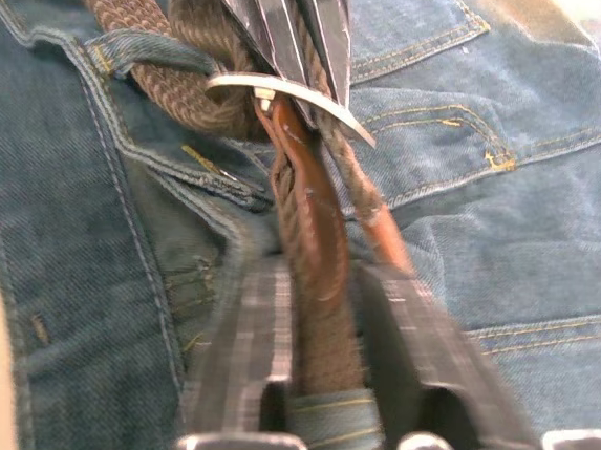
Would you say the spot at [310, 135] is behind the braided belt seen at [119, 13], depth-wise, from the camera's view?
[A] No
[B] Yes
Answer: [A] No
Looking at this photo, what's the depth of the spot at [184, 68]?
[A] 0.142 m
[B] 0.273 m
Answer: [A] 0.142 m
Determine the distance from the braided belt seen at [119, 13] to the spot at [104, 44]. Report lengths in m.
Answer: 0.018 m.
